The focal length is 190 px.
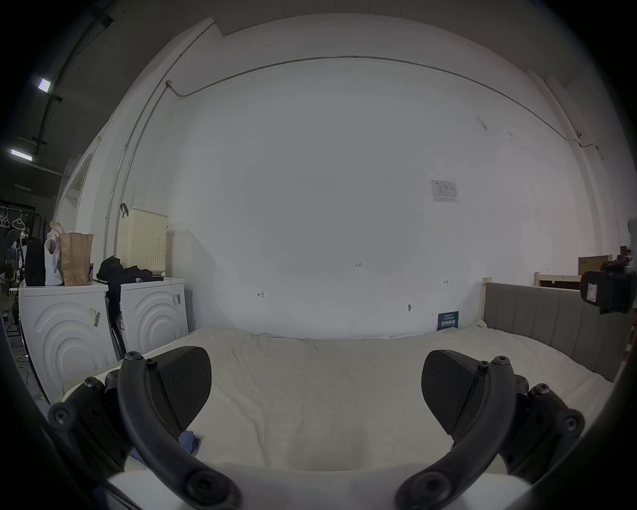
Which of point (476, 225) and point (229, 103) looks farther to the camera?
point (229, 103)

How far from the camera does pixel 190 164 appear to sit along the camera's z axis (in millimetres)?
1360

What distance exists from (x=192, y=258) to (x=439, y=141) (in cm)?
219.2

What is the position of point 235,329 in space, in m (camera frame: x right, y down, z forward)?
(-0.580, 0.510, 1.176)

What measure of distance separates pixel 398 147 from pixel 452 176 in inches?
18.34

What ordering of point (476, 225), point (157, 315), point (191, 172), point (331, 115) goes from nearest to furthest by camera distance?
point (157, 315) → point (476, 225) → point (331, 115) → point (191, 172)

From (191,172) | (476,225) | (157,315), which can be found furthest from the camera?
(191,172)

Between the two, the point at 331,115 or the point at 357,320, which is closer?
the point at 357,320

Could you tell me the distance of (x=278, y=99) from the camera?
4.255 ft

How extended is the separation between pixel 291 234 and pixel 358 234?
42.8 cm

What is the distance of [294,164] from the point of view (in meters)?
1.236

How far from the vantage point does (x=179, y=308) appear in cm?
107.0

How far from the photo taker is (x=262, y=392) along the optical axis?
0.524 m

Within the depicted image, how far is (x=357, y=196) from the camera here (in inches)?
46.32

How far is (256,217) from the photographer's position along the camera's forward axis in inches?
48.97

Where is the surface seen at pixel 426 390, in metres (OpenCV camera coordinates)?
(0.058, 0.072, 0.073)

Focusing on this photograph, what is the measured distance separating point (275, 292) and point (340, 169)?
0.935m

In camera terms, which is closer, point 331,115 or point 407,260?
point 407,260

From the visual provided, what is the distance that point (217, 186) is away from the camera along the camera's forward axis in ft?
4.271

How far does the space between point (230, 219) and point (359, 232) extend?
0.913 metres

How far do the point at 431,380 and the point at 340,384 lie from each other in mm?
663

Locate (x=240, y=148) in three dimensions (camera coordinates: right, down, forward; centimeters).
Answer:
(-64.4, -87.9, 130.0)

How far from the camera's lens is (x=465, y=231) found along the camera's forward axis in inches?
42.56
